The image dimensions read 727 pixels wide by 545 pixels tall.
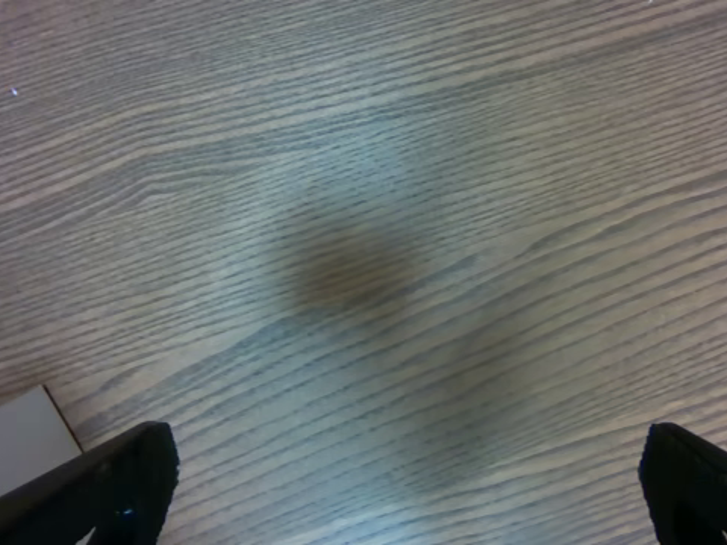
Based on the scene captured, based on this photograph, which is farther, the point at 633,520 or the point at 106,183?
the point at 633,520

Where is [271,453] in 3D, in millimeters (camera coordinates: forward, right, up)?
(273, -50, -99)

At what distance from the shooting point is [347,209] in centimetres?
26.0

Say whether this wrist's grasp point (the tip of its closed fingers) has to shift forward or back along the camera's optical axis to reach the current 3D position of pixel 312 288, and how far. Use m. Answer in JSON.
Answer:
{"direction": "forward", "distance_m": 0.169}

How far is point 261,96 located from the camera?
0.25 meters

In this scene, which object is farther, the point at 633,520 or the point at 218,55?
the point at 633,520

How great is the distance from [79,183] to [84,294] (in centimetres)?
5.6

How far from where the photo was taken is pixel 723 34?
0.823 feet

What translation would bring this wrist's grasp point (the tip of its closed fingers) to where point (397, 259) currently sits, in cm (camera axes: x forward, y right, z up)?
(16.8, 1.2, 4.1)

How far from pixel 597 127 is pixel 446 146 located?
8.4 centimetres

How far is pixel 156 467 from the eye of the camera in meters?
0.09

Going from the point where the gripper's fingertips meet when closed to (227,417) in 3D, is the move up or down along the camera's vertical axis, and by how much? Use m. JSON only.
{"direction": "down", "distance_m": 0.044}

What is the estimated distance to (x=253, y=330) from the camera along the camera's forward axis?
0.27 meters

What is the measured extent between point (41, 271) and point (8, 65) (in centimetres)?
10.2

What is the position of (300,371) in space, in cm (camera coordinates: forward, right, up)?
(26.9, -3.3, -5.4)

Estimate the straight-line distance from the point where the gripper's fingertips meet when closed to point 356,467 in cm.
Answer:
19.5

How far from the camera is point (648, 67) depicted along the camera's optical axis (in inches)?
9.94

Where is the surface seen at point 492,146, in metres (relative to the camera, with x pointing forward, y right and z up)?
(0.257, 0.069, 0.067)

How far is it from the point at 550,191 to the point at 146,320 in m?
0.23

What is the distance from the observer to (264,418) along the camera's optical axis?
27.1 centimetres

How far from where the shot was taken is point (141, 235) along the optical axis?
10.25 inches

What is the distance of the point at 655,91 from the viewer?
0.25 meters

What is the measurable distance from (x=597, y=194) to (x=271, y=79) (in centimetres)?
18.3

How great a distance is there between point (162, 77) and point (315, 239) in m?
0.11
